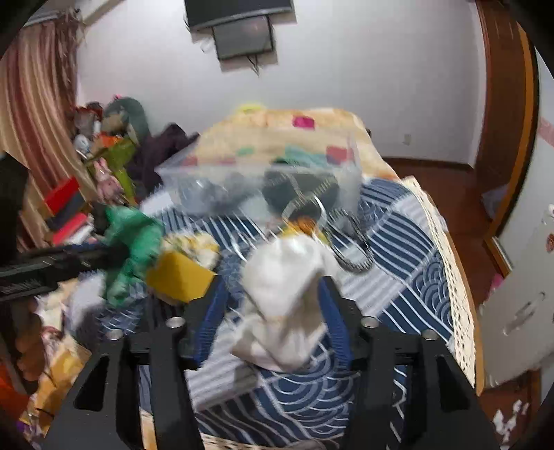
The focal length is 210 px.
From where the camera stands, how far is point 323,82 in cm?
122.4

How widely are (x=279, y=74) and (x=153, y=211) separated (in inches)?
55.55

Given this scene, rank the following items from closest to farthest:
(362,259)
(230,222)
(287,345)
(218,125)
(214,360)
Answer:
(287,345) → (214,360) → (362,259) → (230,222) → (218,125)

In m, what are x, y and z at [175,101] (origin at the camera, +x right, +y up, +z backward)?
(-0.757, 1.018, -1.355)

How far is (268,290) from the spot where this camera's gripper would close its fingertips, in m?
0.003

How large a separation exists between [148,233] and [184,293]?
2.24 inches

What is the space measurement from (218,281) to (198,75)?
1.695m

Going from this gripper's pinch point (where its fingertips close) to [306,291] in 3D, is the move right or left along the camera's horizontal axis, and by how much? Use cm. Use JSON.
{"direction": "right", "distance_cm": 2.1}

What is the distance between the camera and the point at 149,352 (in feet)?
0.203

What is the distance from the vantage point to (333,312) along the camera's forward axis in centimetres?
8.8

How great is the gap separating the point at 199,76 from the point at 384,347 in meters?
1.753

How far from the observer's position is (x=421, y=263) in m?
0.172

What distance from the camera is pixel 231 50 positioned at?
1.038m

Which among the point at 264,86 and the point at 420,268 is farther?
the point at 264,86

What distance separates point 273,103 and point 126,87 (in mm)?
1315

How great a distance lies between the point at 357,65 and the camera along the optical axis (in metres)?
1.086

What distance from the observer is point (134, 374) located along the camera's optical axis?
5.5 cm

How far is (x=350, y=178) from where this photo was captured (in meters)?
0.187

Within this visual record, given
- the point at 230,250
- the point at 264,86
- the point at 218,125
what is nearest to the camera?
the point at 230,250

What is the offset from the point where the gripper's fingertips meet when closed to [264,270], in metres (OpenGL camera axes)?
(-0.005, 0.010, -0.009)

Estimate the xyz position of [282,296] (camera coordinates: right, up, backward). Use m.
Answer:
(0.007, -0.040, -0.125)

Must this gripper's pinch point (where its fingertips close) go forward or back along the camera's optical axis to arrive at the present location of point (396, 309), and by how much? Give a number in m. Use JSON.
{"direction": "forward", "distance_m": 0.022}

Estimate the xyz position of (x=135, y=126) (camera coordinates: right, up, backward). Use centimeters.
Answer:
(-109.0, 83.4, -132.6)

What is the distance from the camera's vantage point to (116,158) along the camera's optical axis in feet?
4.073

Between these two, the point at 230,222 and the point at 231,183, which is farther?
the point at 230,222

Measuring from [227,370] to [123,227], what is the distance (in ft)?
0.433

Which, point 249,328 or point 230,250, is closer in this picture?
point 249,328
